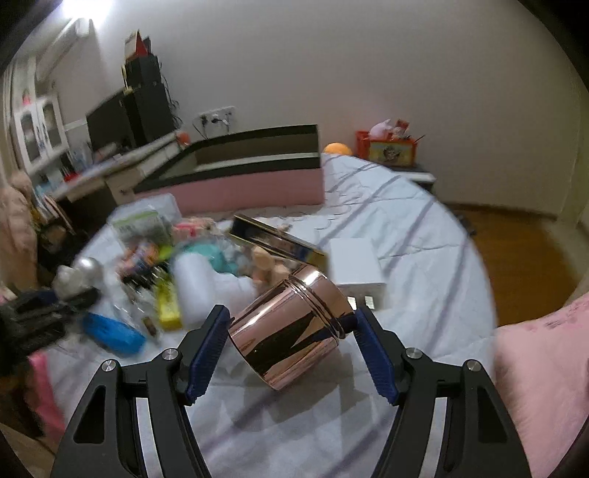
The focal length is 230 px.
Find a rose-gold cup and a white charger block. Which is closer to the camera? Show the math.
Rose-gold cup: at (297, 322), depth ≈ 9.7 cm
White charger block: at (354, 267), depth ≈ 15.3 cm
Depths: 9.7 < 15.3
Closer to the camera: rose-gold cup
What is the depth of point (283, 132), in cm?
40.7
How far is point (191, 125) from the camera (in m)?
1.199
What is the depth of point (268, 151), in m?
0.426
